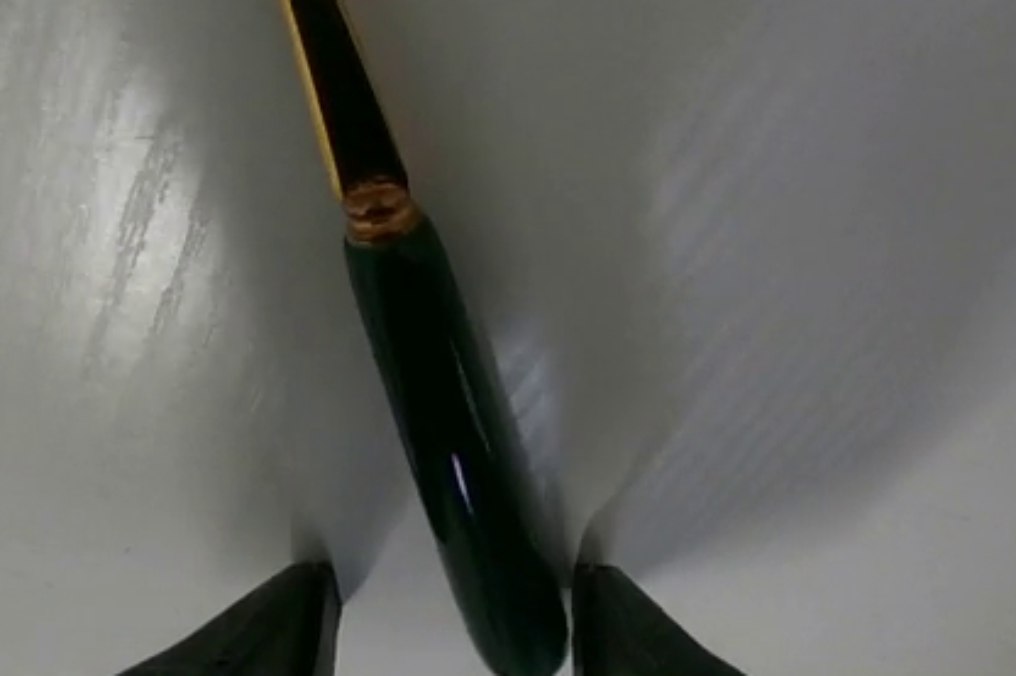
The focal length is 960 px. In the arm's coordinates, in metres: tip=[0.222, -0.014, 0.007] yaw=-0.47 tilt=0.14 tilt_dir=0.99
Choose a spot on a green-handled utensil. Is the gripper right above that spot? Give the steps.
Green-handled utensil: at (457, 435)
Spot straight below the gripper: (450, 586)
Offset right in the image ≈ 0.002 m
Offset up in the image ≈ 0.038 m
Image right, in the arm's axes = (cos(yaw), sin(yaw)) = (cos(-0.47), sin(-0.47)) = (0.892, -0.453)
Image up, in the arm's axes = (-sin(yaw), cos(yaw)) = (0.453, 0.892)
Move = offset right × image right + offset up × image up = 0.002 × (0.892, -0.453) + 0.038 × (0.453, 0.892) = (0.019, 0.033) m
New position = tip + move = (0.222, -0.014) + (0.019, 0.033) = (0.241, 0.019) m
Length of the move = √(0.019² + 0.033²) = 0.038 m
Lined up (within 0.02 m)? 0.038 ≥ 0.02, so no
